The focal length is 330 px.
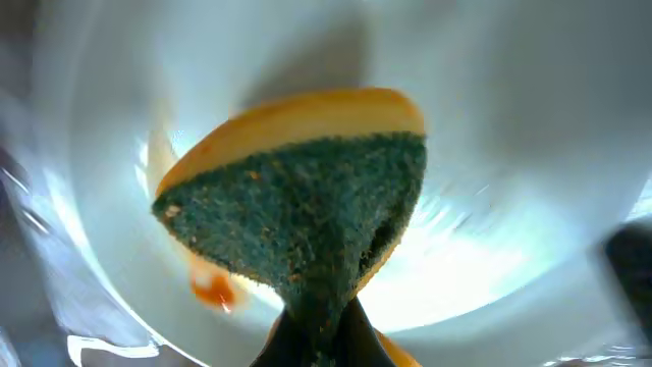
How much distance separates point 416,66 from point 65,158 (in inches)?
4.54

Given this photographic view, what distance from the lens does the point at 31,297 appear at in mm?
137

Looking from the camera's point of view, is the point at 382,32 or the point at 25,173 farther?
the point at 25,173

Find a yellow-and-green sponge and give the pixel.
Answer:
[296,193]

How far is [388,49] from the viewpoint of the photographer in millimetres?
93

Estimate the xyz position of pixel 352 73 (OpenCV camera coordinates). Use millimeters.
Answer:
(7, -32, 95)

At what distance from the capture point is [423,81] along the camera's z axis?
0.327 ft

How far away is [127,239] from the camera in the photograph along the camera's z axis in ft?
0.408

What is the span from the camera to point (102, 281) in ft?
0.437

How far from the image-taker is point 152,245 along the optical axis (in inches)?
5.03

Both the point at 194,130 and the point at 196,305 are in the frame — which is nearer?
the point at 194,130

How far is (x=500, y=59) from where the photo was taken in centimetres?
9.8

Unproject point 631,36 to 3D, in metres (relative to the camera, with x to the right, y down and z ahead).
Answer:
(0.090, -0.044, 0.097)

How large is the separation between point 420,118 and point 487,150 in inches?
1.12

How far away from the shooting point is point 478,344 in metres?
0.167

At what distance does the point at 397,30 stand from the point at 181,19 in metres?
0.058

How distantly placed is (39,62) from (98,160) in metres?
0.031

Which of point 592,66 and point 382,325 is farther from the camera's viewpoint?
point 382,325
